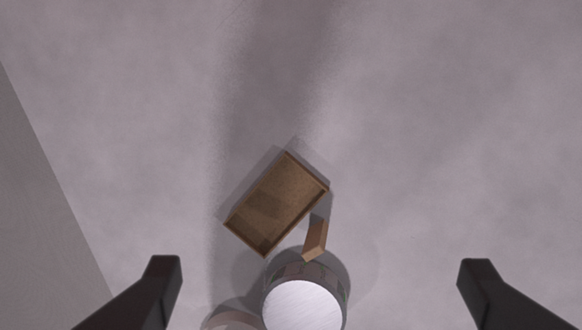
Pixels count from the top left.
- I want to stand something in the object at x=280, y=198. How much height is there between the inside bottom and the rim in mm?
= 9
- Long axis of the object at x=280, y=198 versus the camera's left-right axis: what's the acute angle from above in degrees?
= 50
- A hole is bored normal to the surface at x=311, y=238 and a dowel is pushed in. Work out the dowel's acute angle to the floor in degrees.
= 0
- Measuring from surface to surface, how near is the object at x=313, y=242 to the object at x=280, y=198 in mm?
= 12
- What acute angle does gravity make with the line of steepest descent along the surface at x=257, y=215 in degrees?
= 90
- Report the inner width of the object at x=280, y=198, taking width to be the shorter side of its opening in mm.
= 51
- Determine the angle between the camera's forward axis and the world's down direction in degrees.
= 18
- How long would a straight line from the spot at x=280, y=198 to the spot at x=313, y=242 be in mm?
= 61
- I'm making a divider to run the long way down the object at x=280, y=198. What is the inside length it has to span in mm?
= 94
